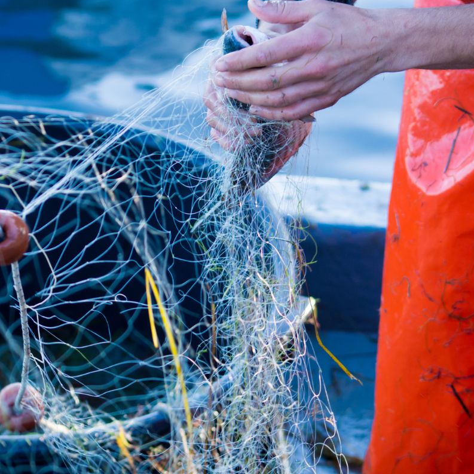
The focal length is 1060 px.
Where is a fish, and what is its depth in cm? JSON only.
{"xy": [272, 131], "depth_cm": 116.9}
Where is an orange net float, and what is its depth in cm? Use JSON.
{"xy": [2, 245], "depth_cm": 107.5}
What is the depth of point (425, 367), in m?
1.217
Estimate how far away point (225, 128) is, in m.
1.156
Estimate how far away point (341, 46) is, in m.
1.018
